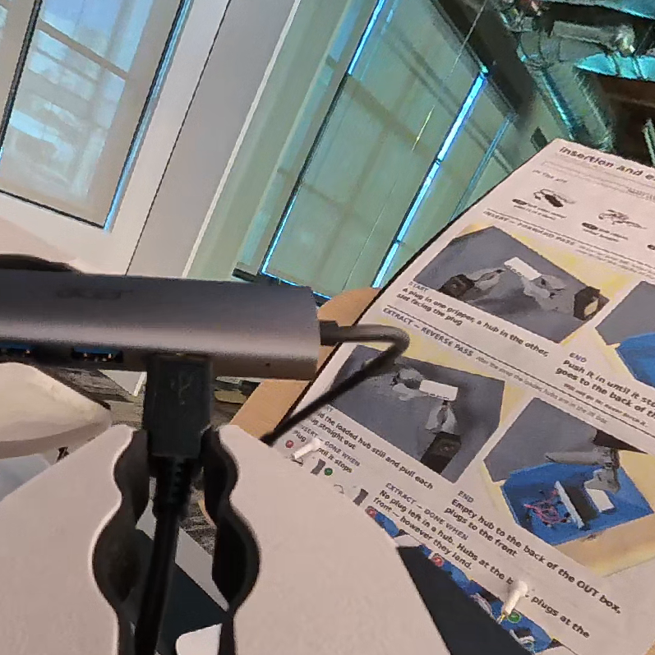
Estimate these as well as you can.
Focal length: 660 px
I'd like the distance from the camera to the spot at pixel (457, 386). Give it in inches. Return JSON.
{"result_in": 20.1}
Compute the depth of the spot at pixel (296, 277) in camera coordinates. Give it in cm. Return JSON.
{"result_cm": 518.2}
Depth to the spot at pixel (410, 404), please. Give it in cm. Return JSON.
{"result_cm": 51.4}
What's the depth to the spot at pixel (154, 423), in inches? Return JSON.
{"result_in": 5.4}
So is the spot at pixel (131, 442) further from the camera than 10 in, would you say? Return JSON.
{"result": false}
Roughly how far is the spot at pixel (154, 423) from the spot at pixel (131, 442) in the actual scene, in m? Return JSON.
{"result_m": 0.023}
